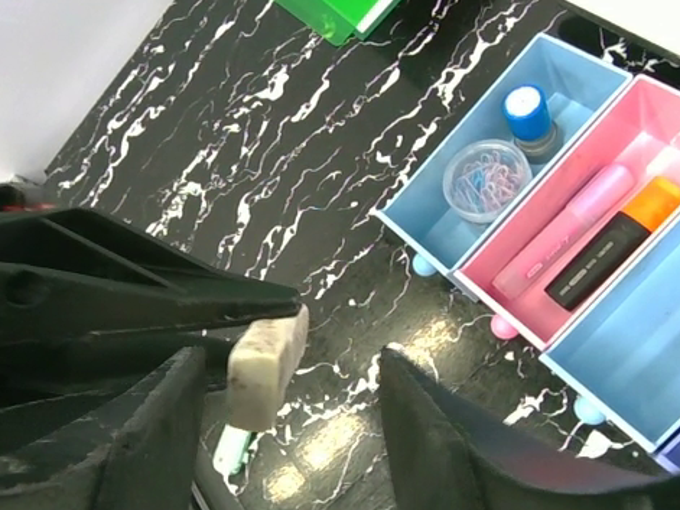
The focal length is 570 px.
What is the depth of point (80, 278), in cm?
13.7
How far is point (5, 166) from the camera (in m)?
0.784
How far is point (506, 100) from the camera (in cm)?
38.8
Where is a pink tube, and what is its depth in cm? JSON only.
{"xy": [614, 179], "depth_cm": 38.4}
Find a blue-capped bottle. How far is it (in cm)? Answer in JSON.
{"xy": [537, 136], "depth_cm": 39.9}
